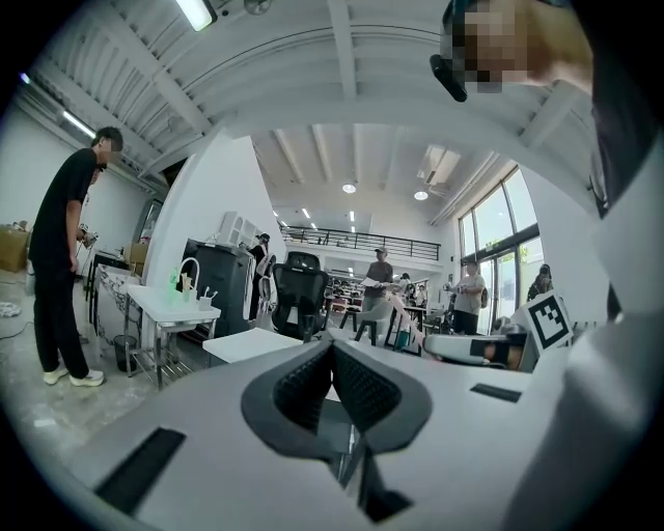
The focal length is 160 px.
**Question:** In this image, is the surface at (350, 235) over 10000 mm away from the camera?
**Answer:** No.

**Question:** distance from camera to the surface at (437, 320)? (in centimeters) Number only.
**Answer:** 251.5

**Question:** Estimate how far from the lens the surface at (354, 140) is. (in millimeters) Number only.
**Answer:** 4584

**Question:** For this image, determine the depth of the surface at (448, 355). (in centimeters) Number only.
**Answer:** 13.2

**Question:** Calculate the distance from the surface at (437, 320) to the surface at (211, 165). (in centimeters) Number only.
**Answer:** 414.1

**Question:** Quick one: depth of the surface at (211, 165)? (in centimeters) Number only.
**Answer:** 131.5

